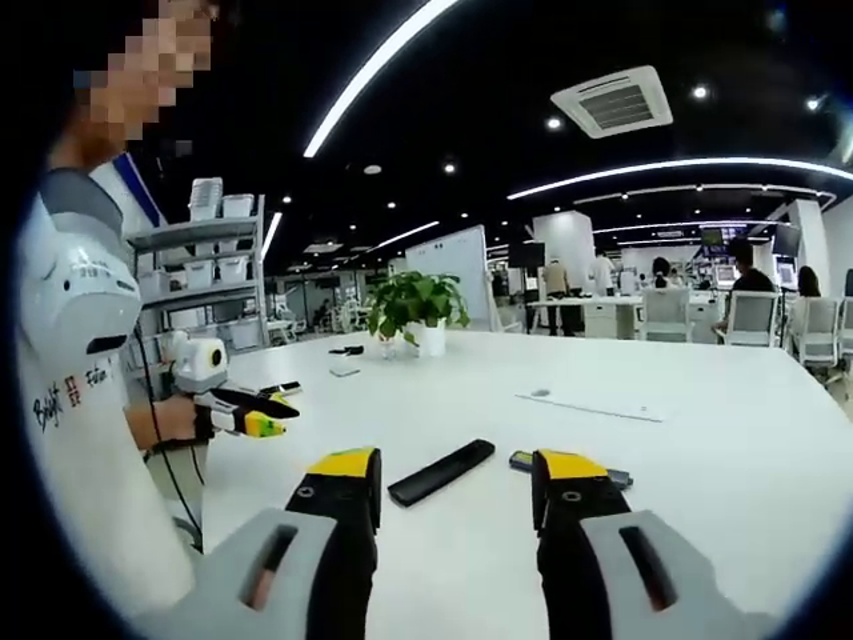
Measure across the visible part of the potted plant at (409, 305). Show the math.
Actual size ≈ 33.2 cm
Opposite edges: (376, 294), (466, 324)
Size in pixels = √((466 − 376)² + (324 − 294)²) = 95 px
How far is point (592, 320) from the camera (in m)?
2.986
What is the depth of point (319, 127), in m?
1.809
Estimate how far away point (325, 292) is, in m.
5.677
